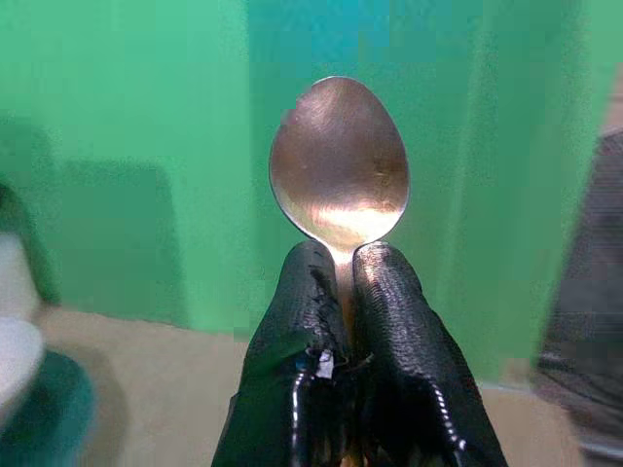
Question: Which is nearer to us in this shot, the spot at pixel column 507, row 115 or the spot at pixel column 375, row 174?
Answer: the spot at pixel column 375, row 174

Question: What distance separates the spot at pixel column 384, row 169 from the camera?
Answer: ~11.4 cm

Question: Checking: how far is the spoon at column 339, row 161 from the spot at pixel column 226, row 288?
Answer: ~33.0 cm

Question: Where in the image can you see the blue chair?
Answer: not visible

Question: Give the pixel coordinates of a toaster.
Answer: toaster not found

